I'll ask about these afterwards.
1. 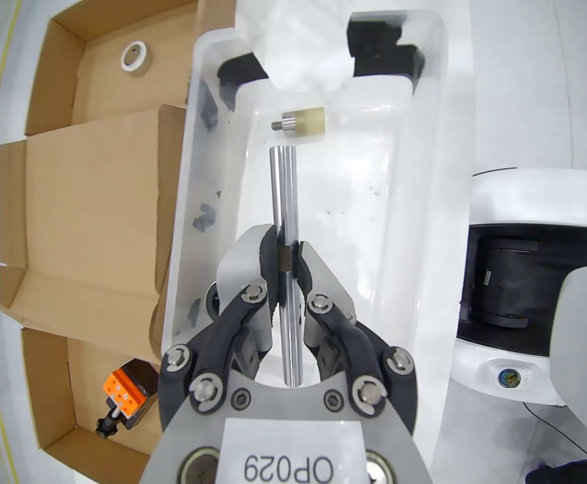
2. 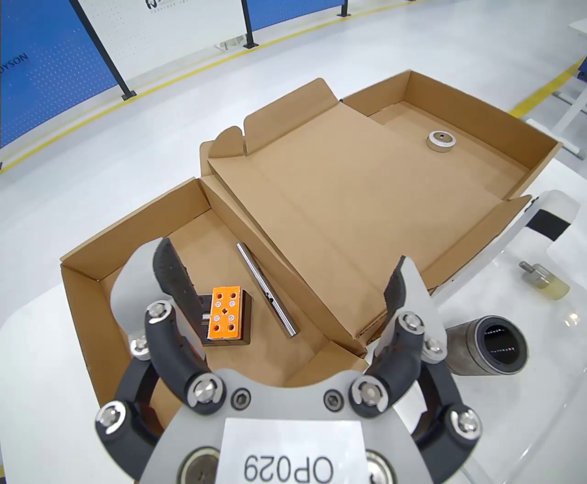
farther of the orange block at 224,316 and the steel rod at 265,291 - The steel rod
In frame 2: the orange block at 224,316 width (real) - 0.035 meters
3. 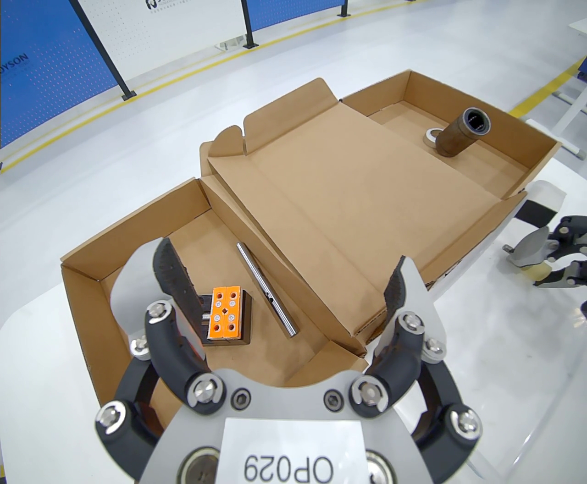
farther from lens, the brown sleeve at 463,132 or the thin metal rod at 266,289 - The brown sleeve
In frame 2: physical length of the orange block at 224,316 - 0.057 meters
